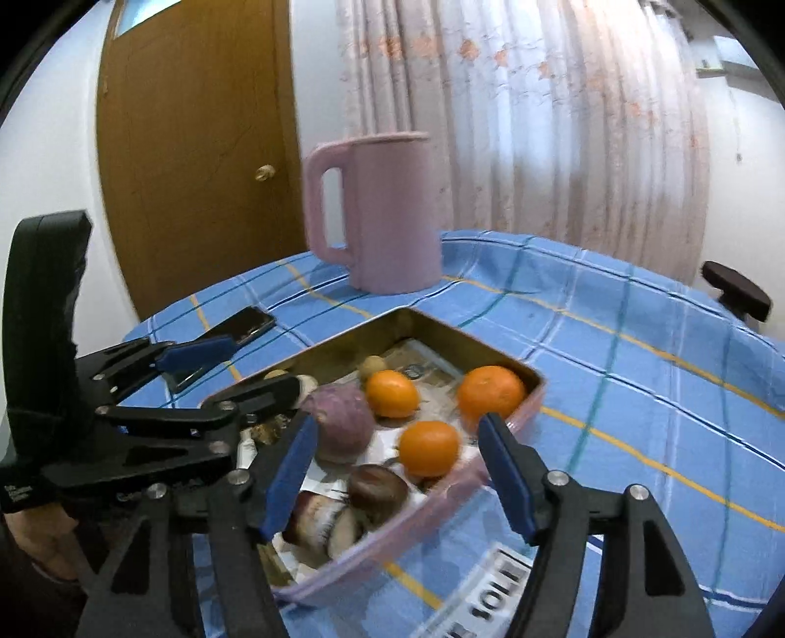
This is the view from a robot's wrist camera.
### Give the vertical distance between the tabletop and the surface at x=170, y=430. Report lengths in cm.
9.7 centimetres

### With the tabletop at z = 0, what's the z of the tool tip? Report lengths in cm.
6.9 centimetres

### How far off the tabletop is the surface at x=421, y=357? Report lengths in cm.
0.0 centimetres

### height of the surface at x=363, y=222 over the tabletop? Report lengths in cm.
9.4 centimetres

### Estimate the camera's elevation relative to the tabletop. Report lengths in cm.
17.1 centimetres

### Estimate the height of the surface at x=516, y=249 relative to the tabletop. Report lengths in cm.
4.6 centimetres

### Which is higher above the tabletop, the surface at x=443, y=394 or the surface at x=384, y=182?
the surface at x=384, y=182

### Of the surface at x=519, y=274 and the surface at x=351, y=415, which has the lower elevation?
the surface at x=519, y=274

